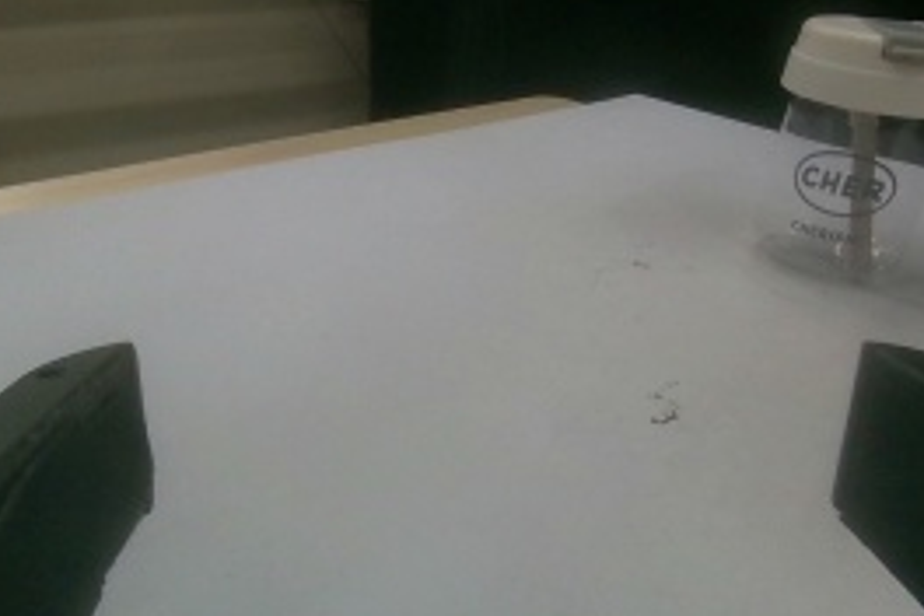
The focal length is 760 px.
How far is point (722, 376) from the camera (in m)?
0.293
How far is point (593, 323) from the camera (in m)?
0.321
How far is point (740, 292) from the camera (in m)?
0.356
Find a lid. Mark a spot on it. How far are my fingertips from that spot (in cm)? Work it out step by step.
Where the fingertips would meet: at (478, 376), depth ≈ 11.4 cm
Lid: at (911, 71), depth ≈ 31.5 cm
Ahead = object depth - fingertip depth = 31.5 - 11.4 = 20.1 cm
Right of the fingertips ≈ 19.9 cm
Down from the fingertips ≈ -11.4 cm
Straight-line distance = √(ahead² + right² + down²) = √(20.1² + 19.9² + (-11.4)²) = 30.5 cm
